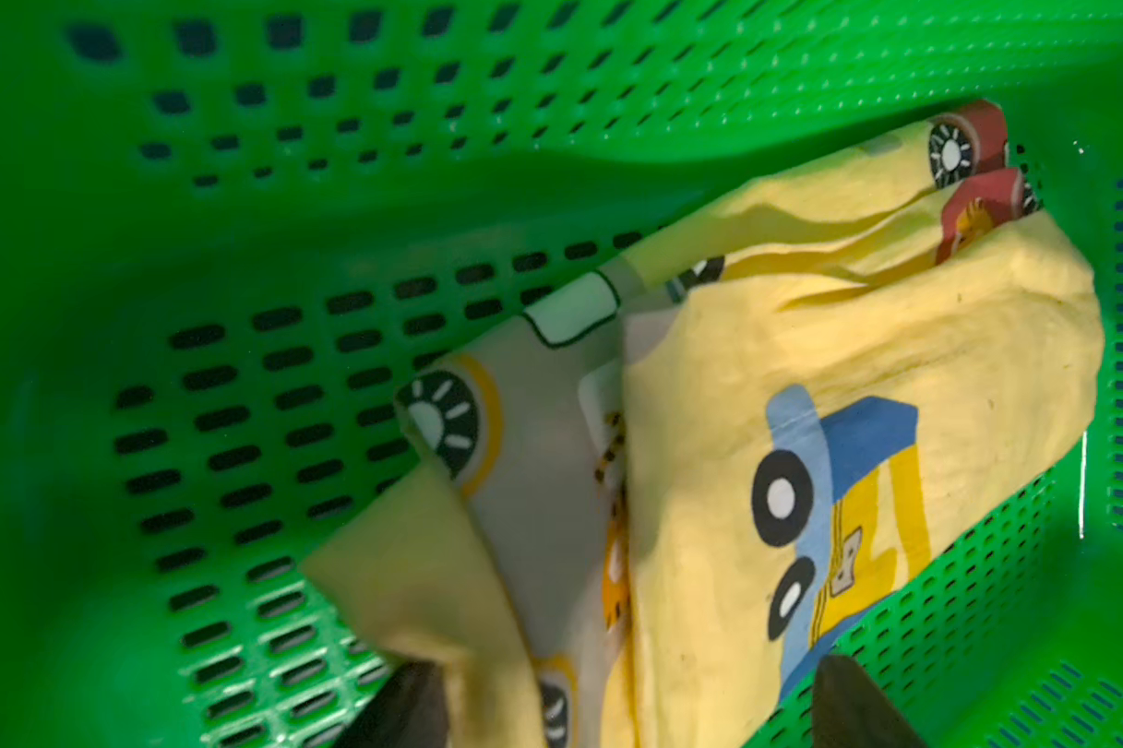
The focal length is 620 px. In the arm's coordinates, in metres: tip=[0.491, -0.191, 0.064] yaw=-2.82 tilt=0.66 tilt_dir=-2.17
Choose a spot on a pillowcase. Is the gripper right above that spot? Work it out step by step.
Pillowcase: pixel (861, 329)
Spot straight below the gripper: (591, 587)
Gap right in the image ~ 0.075 m
Gap up in the image ~ 0.036 m
Image right, in the arm's axes = (cos(yaw), sin(yaw)) = (cos(-2.82), sin(-2.82)) = (-0.949, -0.316)
Image up, in the arm's axes = (-sin(yaw), cos(yaw)) = (0.316, -0.949)
Move = gap right * image right + gap up * image up = 0.075 * (-0.949, -0.316) + 0.036 * (0.316, -0.949) = (-0.060, -0.058) m
Target = tip + move = (0.491, -0.191) + (-0.060, -0.058) = (0.431, -0.249) m
Distance to move = sqrt((-0.060)**2 + (-0.058)**2) = 0.083 m
Lined up (within 0.02 m)? 0.083 >= 0.02, so no
